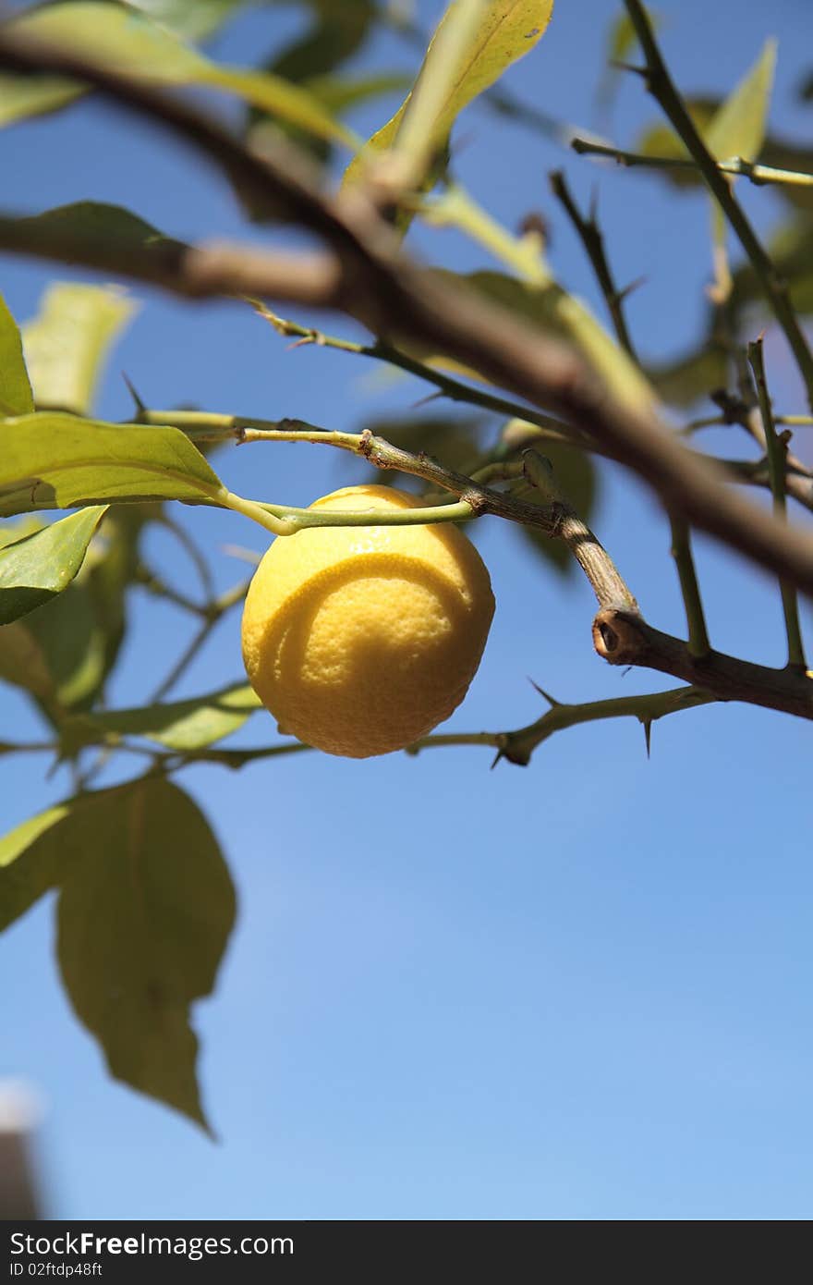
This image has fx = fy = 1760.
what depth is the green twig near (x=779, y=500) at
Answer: Around 44.5 cm.
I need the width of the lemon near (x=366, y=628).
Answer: About 6.7 cm.
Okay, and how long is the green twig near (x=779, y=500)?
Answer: About 8.5 cm, I think.
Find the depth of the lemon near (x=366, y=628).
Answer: It's roughly 47.3 cm from the lens.
